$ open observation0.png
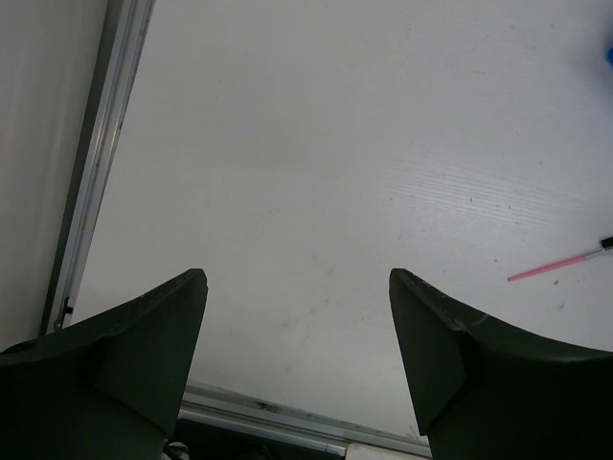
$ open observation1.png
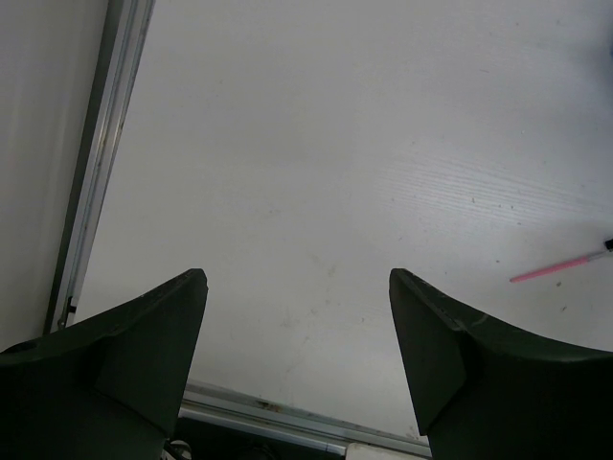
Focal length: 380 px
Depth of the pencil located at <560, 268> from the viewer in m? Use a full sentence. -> Relative to the camera, the pencil located at <560, 268> sits at a depth of 0.407 m.
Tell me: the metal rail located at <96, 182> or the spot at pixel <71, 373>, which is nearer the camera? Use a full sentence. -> Between the metal rail located at <96, 182> and the spot at pixel <71, 373>, the one that comes first in depth is the spot at pixel <71, 373>.
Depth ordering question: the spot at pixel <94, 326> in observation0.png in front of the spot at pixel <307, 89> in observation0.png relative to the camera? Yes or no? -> Yes
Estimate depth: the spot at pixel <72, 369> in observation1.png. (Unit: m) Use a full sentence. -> The photo places the spot at pixel <72, 369> in observation1.png at a depth of 0.067 m.
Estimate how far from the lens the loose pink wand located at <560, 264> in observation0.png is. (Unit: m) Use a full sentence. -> From the look of it, the loose pink wand located at <560, 264> in observation0.png is 0.411 m from the camera.
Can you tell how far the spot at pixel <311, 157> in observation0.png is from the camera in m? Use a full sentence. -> The photo places the spot at pixel <311, 157> in observation0.png at a depth of 0.430 m.
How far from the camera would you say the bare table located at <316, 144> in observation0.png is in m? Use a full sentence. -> Seen from the camera, the bare table located at <316, 144> in observation0.png lies at a depth of 0.430 m.
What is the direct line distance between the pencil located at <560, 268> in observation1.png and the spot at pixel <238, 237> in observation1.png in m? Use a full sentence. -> From the pencil located at <560, 268> in observation1.png to the spot at pixel <238, 237> in observation1.png it is 0.359 m.
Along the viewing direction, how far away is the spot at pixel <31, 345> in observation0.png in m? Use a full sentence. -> The camera depth at the spot at pixel <31, 345> in observation0.png is 0.076 m.
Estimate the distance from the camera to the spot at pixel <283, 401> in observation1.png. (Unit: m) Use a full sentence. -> The spot at pixel <283, 401> in observation1.png has a depth from the camera of 0.420 m.
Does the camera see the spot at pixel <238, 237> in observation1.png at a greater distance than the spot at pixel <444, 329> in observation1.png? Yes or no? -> Yes
